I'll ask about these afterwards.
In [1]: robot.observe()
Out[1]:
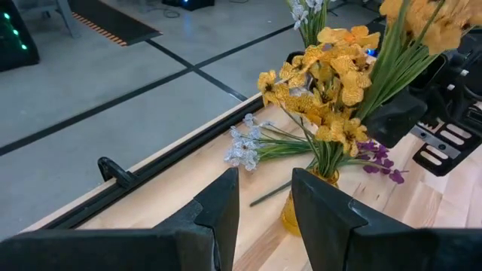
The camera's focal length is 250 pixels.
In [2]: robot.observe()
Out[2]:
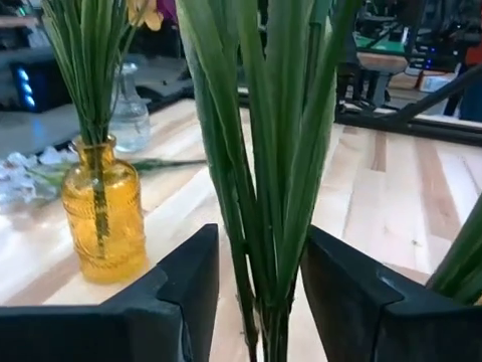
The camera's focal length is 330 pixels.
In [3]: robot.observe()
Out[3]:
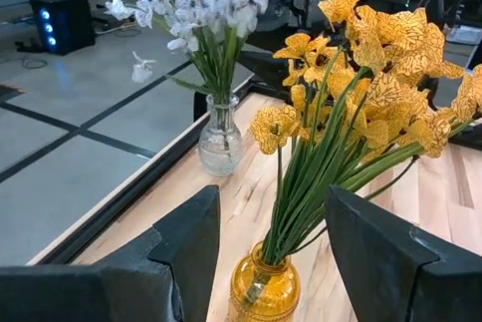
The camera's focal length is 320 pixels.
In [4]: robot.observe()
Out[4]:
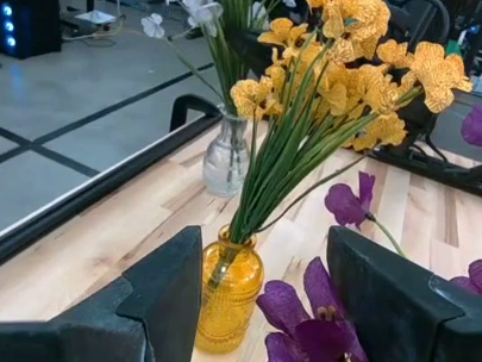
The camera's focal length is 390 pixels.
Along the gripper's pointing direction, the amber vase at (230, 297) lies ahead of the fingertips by 7 inches.
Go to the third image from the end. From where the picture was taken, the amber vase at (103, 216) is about 11 inches away.
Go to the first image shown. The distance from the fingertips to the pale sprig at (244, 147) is 12 inches.
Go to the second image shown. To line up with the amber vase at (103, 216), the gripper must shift left.
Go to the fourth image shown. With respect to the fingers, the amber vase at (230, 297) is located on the left.
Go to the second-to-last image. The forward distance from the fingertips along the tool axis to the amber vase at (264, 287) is 5 inches.
